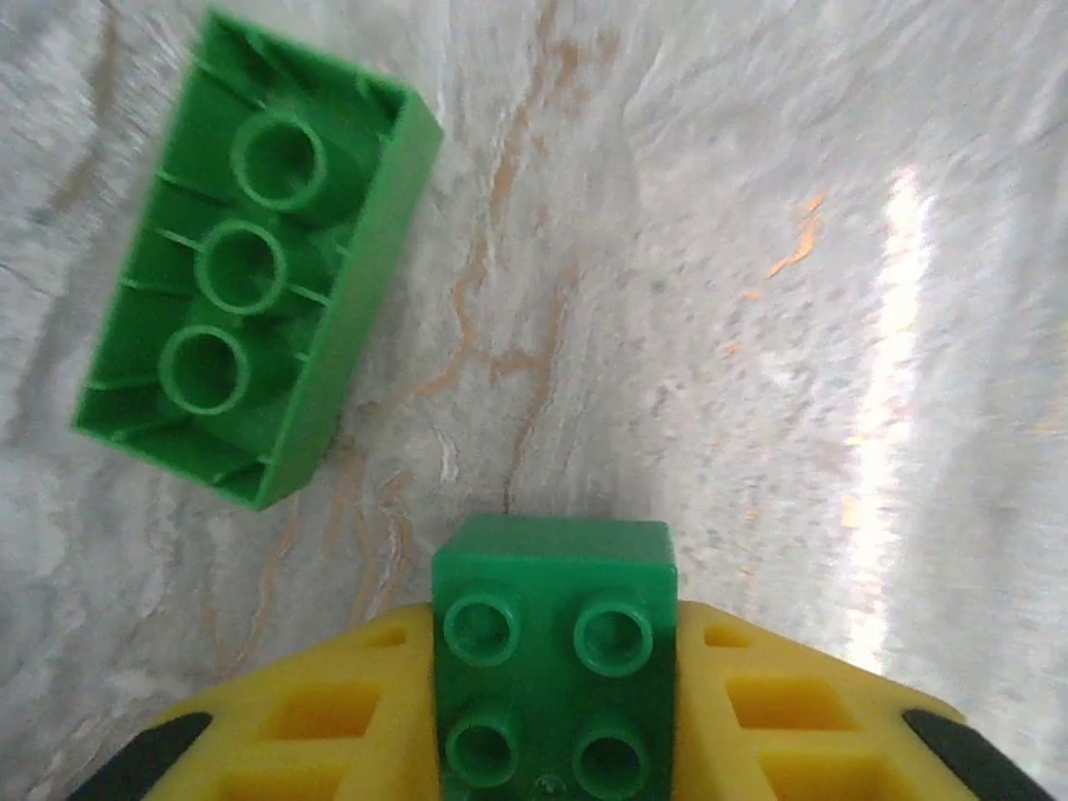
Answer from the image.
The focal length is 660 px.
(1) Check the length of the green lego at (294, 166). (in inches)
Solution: 2.5
